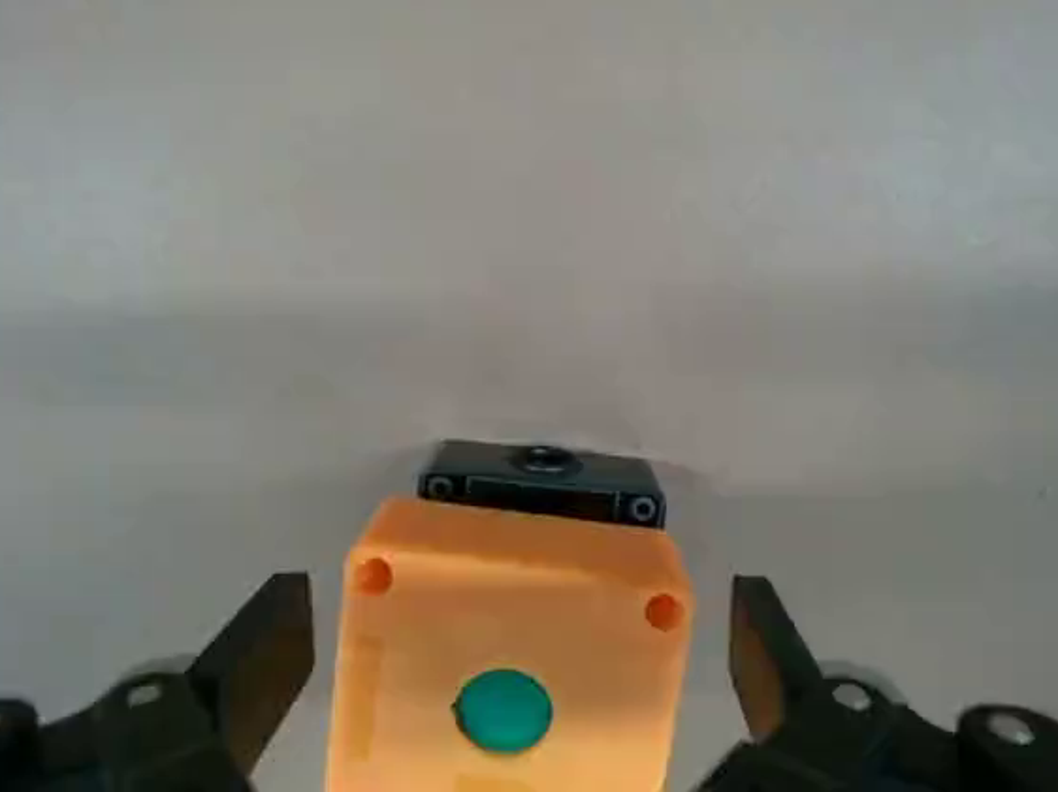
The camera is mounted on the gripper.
is the green button over 0.04 m wide
True or false?
false
the depth at the small black block? Use a full sentence.
Seen from the camera, the small black block lies at a depth of 0.203 m.
